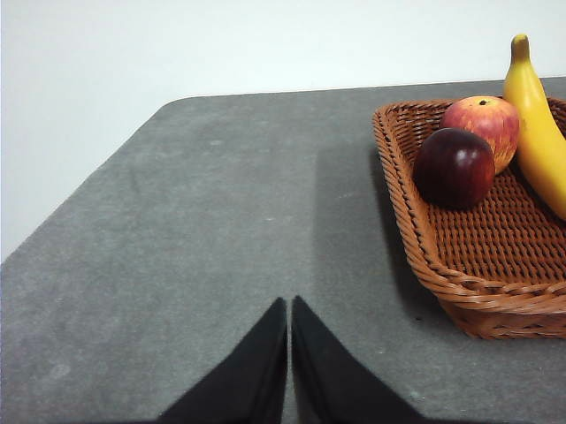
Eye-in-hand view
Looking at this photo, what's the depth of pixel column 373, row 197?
15.4 inches
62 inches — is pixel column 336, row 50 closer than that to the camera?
yes
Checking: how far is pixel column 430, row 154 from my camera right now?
13.1 inches
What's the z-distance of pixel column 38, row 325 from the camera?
11.1 inches
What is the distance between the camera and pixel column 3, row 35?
26.0 inches
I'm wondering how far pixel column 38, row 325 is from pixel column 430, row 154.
12.7 inches
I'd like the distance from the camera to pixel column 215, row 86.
27.7 inches
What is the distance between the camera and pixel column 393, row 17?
25.0 inches
